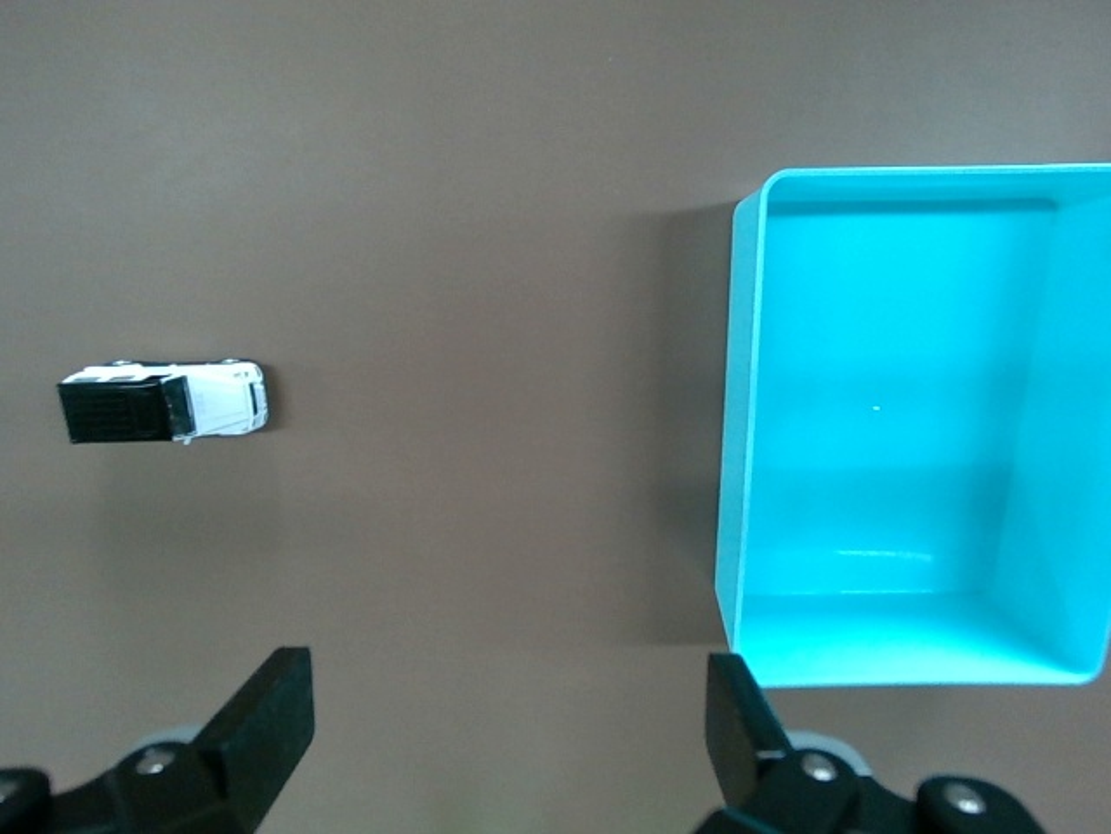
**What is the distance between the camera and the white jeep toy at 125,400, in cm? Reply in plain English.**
The distance from the camera to the white jeep toy at 125,400 is 44.2 cm.

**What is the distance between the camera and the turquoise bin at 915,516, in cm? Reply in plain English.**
The distance from the camera to the turquoise bin at 915,516 is 51.5 cm.

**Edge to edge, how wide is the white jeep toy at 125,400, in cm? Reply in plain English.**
The white jeep toy at 125,400 is roughly 5.4 cm across.

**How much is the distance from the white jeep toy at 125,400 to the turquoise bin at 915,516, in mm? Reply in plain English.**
The estimated distance from the turquoise bin at 915,516 to the white jeep toy at 125,400 is 574 mm.

